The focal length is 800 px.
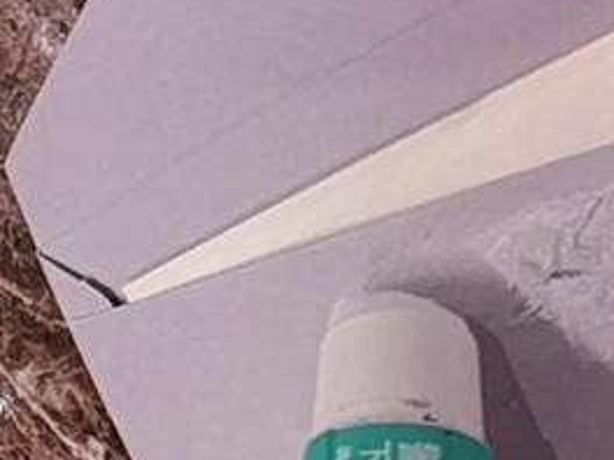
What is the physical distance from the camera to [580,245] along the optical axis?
0.338 feet

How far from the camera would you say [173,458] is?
14.2 cm

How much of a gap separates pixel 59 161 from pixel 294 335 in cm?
5.5

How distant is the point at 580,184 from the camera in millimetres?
102

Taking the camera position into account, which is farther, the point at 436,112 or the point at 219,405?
the point at 219,405

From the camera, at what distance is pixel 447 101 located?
0.107m

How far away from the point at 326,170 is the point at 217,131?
0.020m

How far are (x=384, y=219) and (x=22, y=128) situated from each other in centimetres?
7.5

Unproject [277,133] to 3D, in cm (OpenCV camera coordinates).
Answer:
(-0.4, -1.5, 12.0)

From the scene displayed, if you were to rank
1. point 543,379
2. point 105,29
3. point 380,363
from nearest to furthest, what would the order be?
point 380,363, point 543,379, point 105,29

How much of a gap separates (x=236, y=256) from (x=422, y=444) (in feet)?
0.182

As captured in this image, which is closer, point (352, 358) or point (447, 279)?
point (352, 358)

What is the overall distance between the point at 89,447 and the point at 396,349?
8.8 centimetres

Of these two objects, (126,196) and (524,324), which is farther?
(126,196)

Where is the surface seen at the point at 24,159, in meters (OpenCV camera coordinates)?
(-0.054, -0.013, 0.147)

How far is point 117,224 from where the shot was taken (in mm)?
138

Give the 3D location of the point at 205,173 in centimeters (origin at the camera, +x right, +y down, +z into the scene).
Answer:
(-1.6, -0.9, 12.7)

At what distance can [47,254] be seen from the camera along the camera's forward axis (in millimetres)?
148

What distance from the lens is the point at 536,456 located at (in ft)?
0.365

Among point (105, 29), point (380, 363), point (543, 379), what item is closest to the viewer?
point (380, 363)

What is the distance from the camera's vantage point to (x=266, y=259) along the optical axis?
125 mm

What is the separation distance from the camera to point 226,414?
0.134 m

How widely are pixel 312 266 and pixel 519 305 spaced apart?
0.105ft
